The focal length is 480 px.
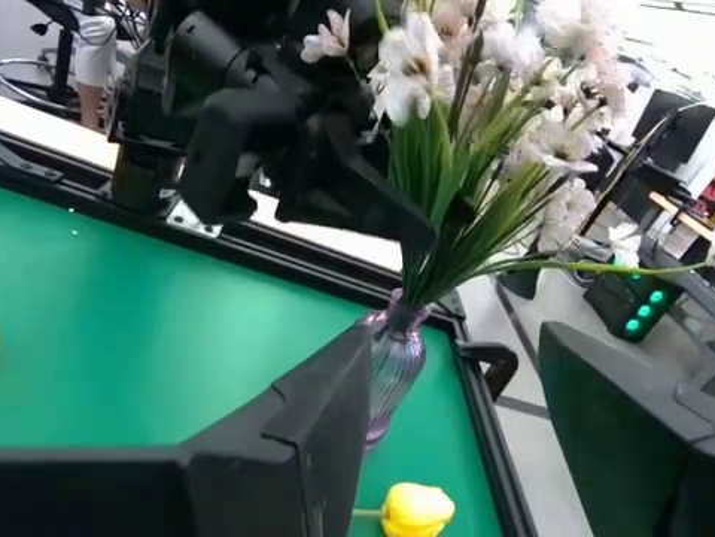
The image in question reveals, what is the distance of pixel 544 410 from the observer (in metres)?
2.012

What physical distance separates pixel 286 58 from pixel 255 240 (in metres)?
0.294

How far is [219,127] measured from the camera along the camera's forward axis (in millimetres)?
207

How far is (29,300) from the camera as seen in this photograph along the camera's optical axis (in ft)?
1.245

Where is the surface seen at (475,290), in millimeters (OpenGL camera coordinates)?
(705, -128, -2821)

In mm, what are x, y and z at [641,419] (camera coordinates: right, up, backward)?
(39, -21, -62)

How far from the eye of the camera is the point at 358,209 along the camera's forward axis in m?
0.243

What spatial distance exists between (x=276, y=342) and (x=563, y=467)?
67.22 inches

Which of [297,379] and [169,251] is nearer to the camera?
[297,379]

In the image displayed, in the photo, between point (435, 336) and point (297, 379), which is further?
point (435, 336)

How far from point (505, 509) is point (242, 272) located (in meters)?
0.335

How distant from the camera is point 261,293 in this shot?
501 mm

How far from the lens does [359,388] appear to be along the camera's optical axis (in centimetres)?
9.0

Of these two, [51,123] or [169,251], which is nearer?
[169,251]

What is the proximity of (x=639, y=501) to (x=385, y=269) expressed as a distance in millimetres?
542

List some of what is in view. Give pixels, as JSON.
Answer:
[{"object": "purple vase", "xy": [395, 372]}]

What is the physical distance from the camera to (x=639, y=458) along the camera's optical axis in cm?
6.3

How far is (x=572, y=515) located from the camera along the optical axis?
5.168ft
